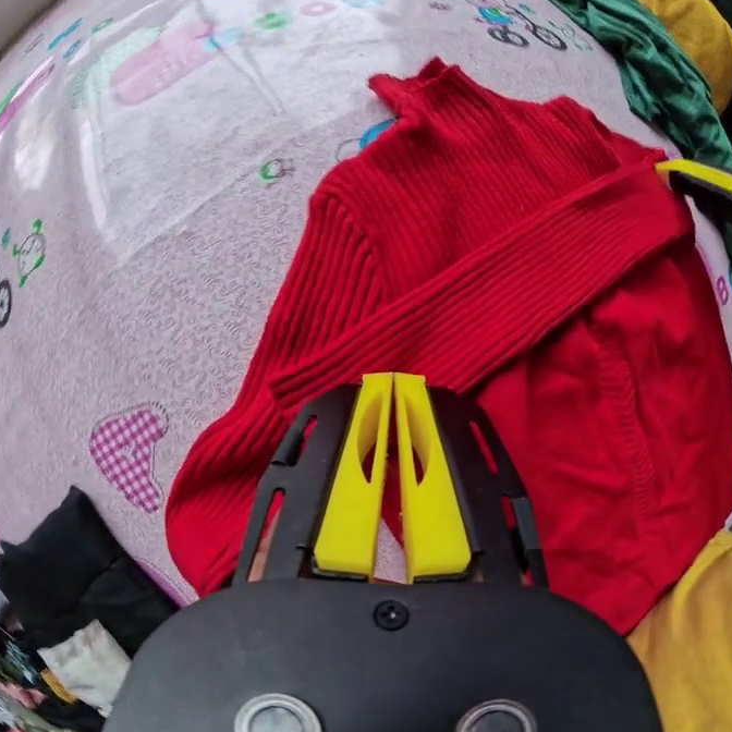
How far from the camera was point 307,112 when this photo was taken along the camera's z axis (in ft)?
0.73

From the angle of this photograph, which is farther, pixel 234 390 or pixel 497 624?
pixel 234 390

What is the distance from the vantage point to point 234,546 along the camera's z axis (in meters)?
0.16

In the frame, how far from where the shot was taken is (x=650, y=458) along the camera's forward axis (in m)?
0.24

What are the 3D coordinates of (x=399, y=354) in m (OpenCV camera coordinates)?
(0.022, -0.008, 0.203)

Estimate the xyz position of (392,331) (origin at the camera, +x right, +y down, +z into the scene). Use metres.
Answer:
(0.017, -0.023, 0.201)

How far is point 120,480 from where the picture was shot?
223mm

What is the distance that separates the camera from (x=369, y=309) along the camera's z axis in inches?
8.19

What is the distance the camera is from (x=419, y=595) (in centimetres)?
4.7

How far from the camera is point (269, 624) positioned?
0.04 metres

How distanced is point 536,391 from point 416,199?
0.583 ft

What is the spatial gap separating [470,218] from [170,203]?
0.832 feet

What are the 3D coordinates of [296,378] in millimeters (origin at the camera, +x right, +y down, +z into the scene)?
(-46, 8, 199)

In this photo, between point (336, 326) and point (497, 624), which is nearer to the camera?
point (497, 624)

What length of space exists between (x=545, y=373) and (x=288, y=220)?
240 millimetres

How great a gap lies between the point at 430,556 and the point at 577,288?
229 millimetres

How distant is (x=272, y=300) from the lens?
0.23 meters

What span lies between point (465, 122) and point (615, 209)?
159mm

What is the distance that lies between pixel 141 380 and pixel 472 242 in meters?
0.29

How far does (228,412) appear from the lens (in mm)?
214
